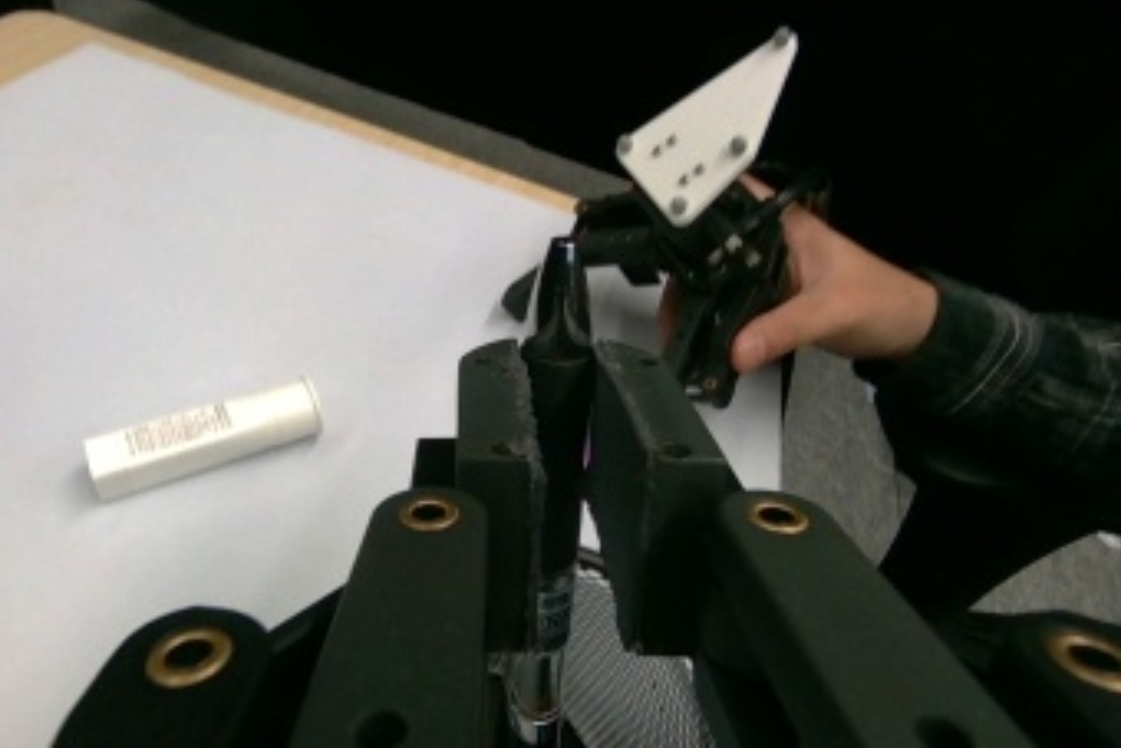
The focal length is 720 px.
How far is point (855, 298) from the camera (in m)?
0.332
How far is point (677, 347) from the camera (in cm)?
32.4
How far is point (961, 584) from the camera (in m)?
0.486
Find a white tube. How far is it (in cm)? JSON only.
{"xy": [196, 439], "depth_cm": 28.0}
